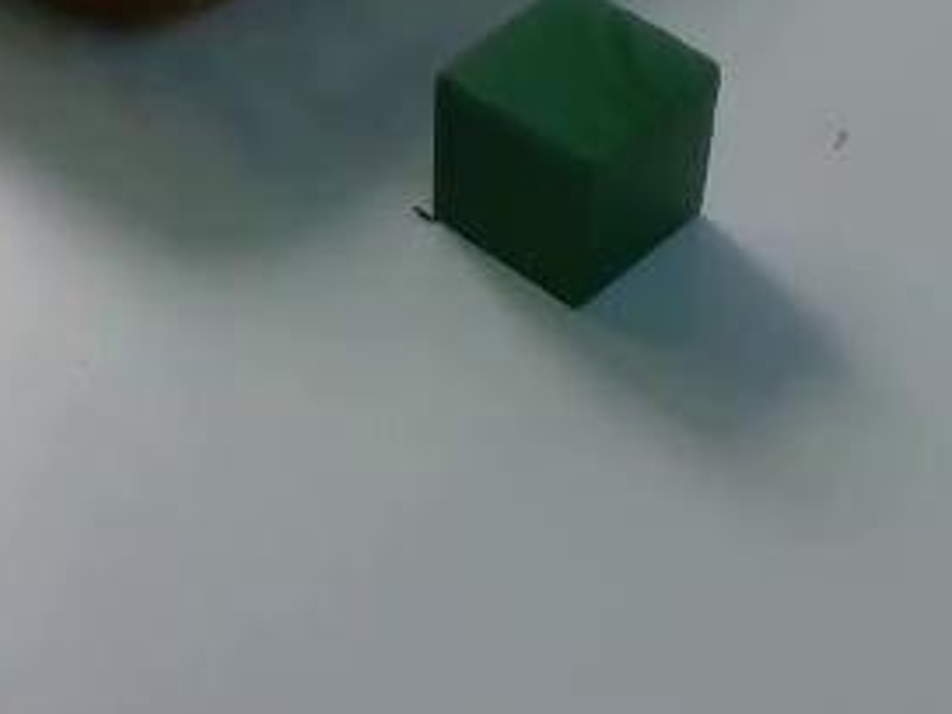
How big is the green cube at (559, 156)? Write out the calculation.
Actual size ≈ 6.6 cm
Endpoints: (496, 253), (646, 25)
Size in the image = sqrt((646 - 496)^2 + (253 - 25)^2) = 273 px
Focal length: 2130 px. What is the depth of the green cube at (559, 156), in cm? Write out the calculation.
Depth = focal length * actual size / size in the image = 2130 * 6.6 / 273 = 51.5 cm
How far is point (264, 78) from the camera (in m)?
0.588
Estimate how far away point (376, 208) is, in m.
0.552
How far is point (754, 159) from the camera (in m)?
0.560
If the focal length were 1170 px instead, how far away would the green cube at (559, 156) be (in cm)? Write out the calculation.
Depth = focal length * actual size / size in the image = 1170 * 6.6 / 273 = 28.3 cm
